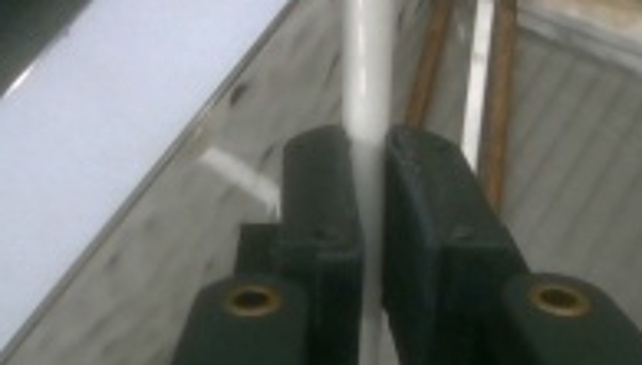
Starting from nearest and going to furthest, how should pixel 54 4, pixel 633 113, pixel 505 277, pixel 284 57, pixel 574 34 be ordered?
pixel 505 277, pixel 284 57, pixel 633 113, pixel 574 34, pixel 54 4

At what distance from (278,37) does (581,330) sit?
185 mm

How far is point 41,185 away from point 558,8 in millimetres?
237

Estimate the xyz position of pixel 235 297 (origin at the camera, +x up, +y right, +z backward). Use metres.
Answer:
(-0.011, -0.008, -0.070)

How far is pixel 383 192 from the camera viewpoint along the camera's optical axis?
9.0 centimetres

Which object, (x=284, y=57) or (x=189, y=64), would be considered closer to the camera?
(x=284, y=57)

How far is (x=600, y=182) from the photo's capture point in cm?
25.8

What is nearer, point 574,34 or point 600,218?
point 600,218

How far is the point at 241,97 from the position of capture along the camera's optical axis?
0.235m

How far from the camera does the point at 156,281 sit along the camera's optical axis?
0.245m

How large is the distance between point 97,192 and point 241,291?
26.0 cm

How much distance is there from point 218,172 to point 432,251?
0.580ft

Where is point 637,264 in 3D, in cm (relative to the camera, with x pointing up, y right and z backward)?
(-2.7, 10.5, -24.3)

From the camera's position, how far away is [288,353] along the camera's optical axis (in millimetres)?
62

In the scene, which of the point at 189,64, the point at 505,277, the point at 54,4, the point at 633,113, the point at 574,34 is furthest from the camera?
the point at 54,4

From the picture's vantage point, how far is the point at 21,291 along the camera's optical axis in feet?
0.987

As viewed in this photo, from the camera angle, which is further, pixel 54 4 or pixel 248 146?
pixel 54 4

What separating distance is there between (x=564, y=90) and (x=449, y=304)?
0.221 meters

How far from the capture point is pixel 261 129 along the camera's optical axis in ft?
0.832

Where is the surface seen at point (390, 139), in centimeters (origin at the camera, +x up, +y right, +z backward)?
(0.5, 0.9, -8.9)

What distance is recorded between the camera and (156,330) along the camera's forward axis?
0.259 metres

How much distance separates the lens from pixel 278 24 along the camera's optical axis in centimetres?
23.3

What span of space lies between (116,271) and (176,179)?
0.113 ft
